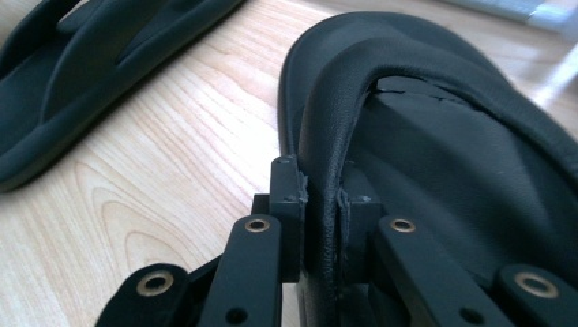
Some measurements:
Work out how much farther the point at (34,266) lies from the camera than the point at (372,203) does. Measure in cm. Roughly is fine.
Answer:
9 cm
If I'm looking through this camera, how far away is the point at (64,312) in cm? Roughly is fine.
Answer:
15 cm
I want to know how far the point at (270,128) is from the camera. Measure in cm. Roughly is fine.
Answer:
18 cm
Distance of the point at (158,303) from the lens in cm? Roughly is fine.
Answer:
5 cm
How far away from the viewer does the point at (222,86) sit in cm? Roughly is fine.
Answer:
20 cm
Calculate the distance from the point at (372,203) to the point at (545,60). Measure in cm. Roughly is fine.
Answer:
16 cm
